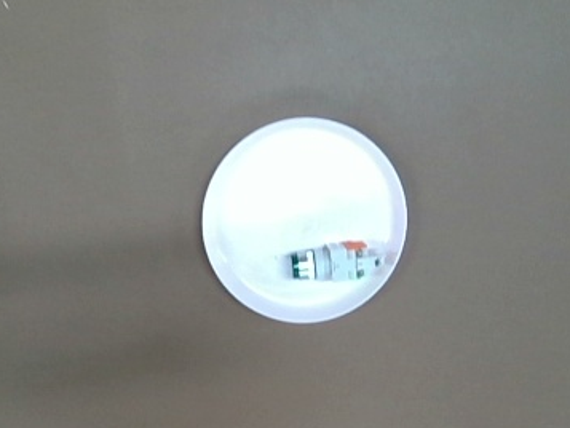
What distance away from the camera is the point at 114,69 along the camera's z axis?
55.0cm

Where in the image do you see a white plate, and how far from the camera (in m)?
(264,170), 0.565 m

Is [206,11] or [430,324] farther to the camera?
[430,324]

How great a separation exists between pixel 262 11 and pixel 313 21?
0.04 metres

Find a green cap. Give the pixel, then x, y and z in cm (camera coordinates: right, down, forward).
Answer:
(336,262), at (4.4, 4.3, 54.6)

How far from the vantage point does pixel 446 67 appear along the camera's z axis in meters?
0.57

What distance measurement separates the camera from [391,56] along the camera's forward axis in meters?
0.56

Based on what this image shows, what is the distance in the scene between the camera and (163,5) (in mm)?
547

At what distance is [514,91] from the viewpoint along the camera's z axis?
1.889 feet

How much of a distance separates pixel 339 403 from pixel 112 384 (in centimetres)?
22.4

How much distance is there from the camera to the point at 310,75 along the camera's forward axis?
0.56m

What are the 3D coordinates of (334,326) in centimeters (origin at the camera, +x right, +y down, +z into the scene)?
(4.7, 10.9, 59.0)

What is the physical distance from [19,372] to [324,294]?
0.31 m

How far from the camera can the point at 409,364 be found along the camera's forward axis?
59.9cm

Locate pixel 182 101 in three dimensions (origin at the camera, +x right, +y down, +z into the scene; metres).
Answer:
(-0.091, -0.099, 0.557)

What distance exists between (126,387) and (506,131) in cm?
42.9

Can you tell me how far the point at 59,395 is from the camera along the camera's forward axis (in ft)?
1.90
